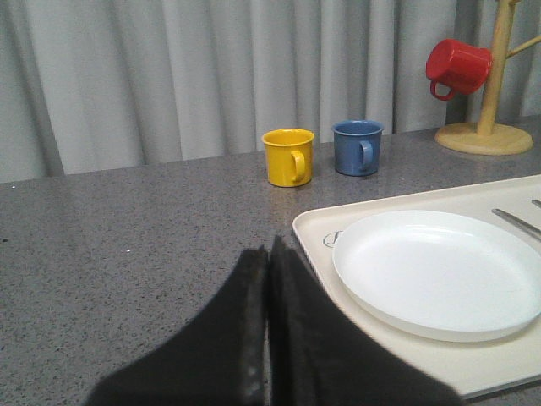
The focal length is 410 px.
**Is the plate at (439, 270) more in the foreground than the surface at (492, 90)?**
Yes.

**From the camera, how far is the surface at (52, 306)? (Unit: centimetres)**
40.1 cm.

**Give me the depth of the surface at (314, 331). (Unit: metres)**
0.076 m.

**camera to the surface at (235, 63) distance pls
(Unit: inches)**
29.0 in.

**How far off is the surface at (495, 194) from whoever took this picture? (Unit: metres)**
0.552 m.

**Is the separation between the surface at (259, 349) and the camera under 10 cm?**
Yes.

